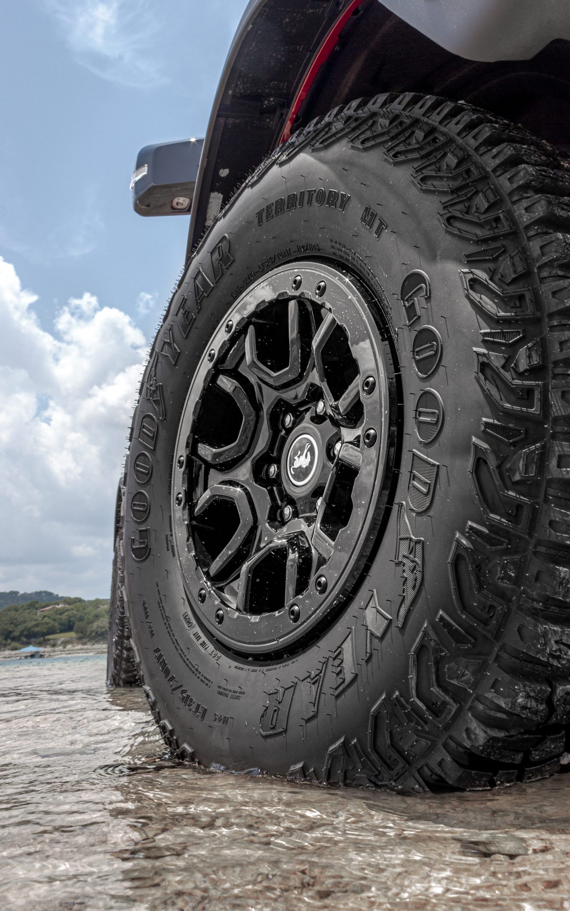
Which is physically bigger? the black alloy wheel at x=284, y=457 or the wheel center cap at x=302, y=460 -> black alloy wheel
Is the breadth of the wheel spoke at x=321, y=372 smaller than 0.09 meters? Write 1 for yes and 0 for no. -> 1
What's the distance to the wheel center cap at x=302, y=460 from the camera position (metres)? Round it. Just the number. -> 1.2
Which has the larger distance to the camera, the wheel spoke at x=321, y=372 or the tire sidewall at x=347, y=648? -> wheel spoke
